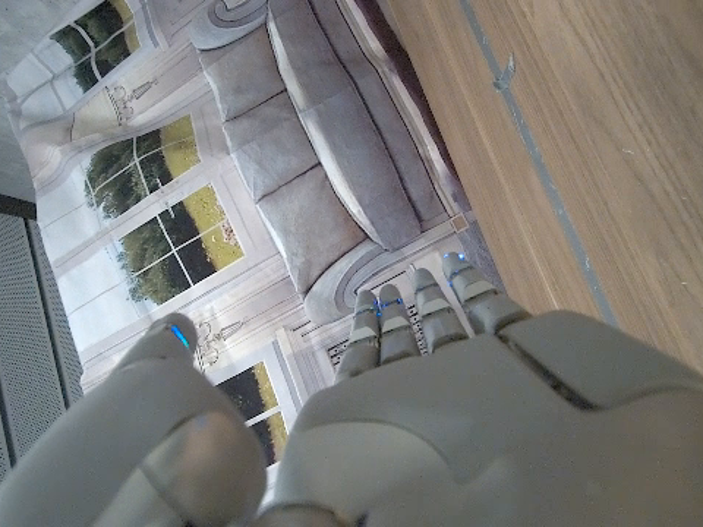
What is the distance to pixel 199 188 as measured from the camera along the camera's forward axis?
2.211 ft

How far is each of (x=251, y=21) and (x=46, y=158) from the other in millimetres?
578

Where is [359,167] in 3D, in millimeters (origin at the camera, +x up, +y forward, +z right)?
(171, 640, 16)

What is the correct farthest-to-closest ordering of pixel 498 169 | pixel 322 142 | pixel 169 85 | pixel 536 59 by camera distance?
pixel 169 85
pixel 322 142
pixel 498 169
pixel 536 59

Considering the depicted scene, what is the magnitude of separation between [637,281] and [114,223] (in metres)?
0.86

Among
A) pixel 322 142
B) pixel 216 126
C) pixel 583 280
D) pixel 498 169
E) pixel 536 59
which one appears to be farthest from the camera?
pixel 216 126

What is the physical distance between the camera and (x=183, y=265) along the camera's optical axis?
0.68m

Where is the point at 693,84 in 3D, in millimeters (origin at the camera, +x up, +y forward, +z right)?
(81, 167, 169)

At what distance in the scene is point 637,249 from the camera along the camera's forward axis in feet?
0.79

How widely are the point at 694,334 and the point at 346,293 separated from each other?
476 mm

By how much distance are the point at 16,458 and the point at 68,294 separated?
0.81 meters

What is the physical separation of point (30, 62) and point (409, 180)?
0.99m

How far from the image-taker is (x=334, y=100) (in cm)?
66.4

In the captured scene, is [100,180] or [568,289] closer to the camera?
[568,289]

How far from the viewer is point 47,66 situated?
0.82 meters

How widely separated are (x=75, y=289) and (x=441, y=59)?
838 millimetres

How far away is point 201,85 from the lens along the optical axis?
0.76m

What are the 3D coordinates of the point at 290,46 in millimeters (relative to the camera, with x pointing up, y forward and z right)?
(437, 723, -133)

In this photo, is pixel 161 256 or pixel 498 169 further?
pixel 161 256

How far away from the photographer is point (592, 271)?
12.15 inches

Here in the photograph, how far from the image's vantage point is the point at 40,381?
3.950 feet

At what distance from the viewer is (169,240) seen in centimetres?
68.3

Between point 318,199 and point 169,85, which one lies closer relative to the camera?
point 318,199
